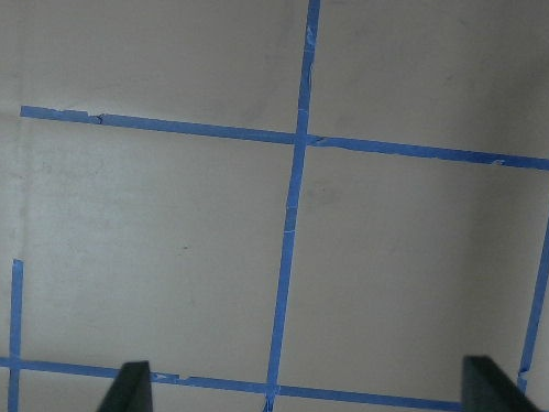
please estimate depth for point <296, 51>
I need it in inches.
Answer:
Roughly 17.4 inches.
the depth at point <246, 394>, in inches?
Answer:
Roughly 19.6 inches.
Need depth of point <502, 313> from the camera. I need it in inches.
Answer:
Roughly 19.2 inches.
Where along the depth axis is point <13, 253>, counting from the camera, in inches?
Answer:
Roughly 18.5 inches.
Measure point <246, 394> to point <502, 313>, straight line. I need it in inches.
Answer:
Roughly 10.0 inches.
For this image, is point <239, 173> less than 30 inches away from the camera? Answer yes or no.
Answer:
Yes.
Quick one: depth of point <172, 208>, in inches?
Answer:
Roughly 18.3 inches.
